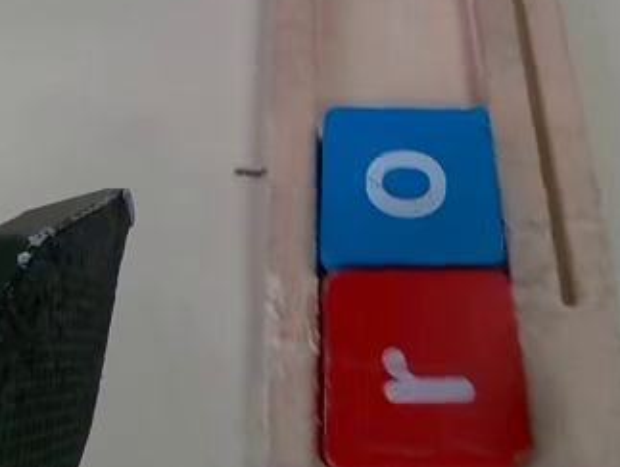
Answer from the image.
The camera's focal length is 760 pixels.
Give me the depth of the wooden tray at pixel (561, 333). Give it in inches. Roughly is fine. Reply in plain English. The distance between the lens and the wooden tray at pixel (561, 333) is 5 inches.
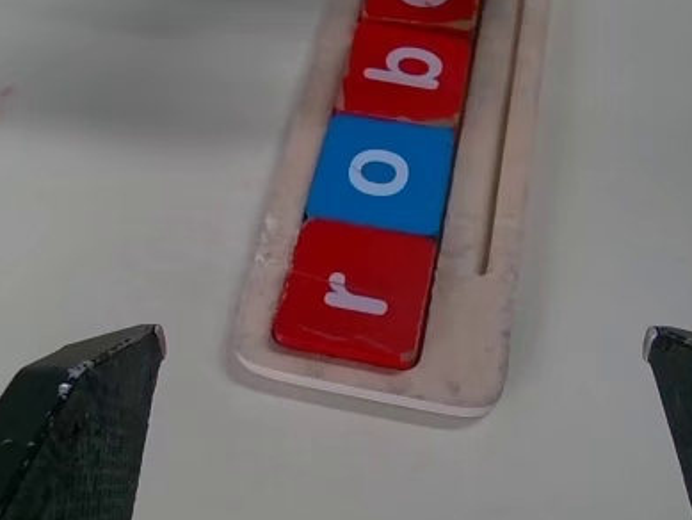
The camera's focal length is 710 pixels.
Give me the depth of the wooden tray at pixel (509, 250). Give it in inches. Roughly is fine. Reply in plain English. The distance between the lens and the wooden tray at pixel (509, 250) is 6 inches.
